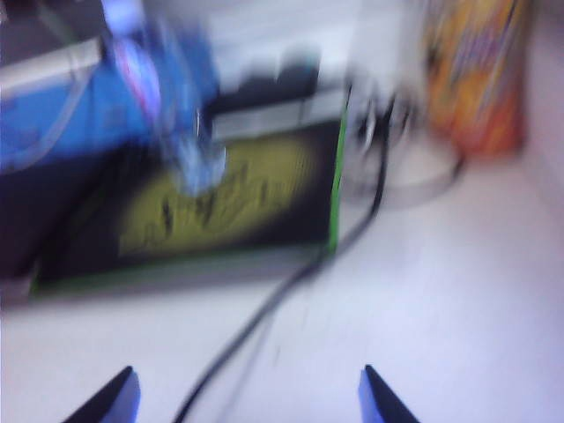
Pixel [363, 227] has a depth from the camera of 380mm.
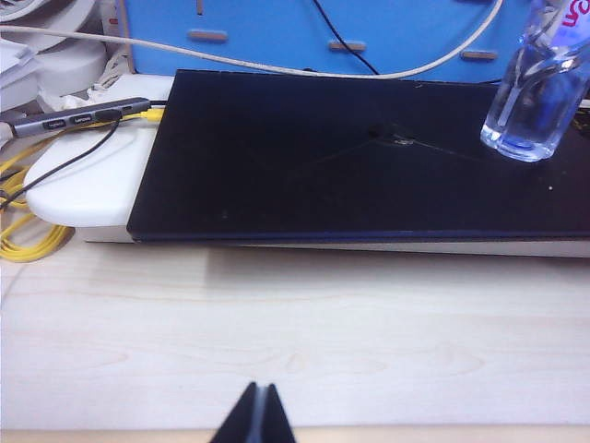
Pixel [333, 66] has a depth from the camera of 479mm.
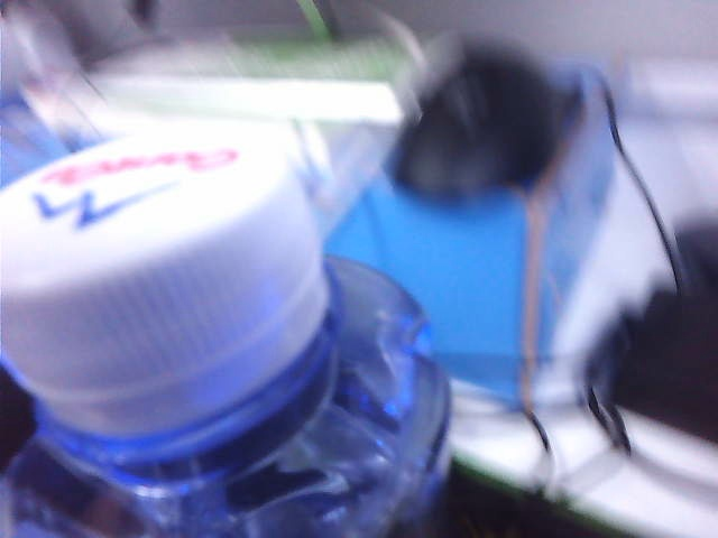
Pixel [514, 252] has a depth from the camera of 206mm.
